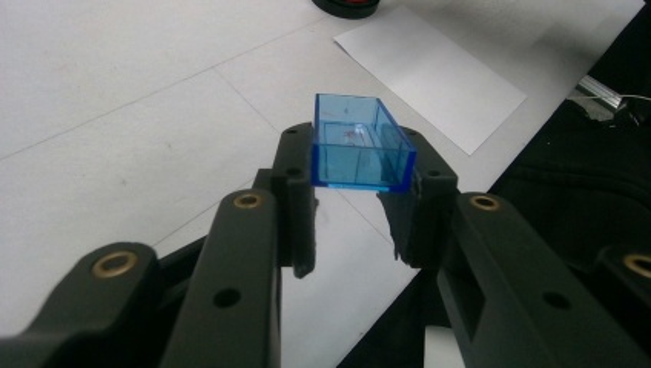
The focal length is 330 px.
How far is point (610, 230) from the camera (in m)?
0.231
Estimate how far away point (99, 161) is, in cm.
19.1
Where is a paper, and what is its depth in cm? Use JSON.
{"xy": [449, 86], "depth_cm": 28.4}
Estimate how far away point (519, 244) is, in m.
0.066
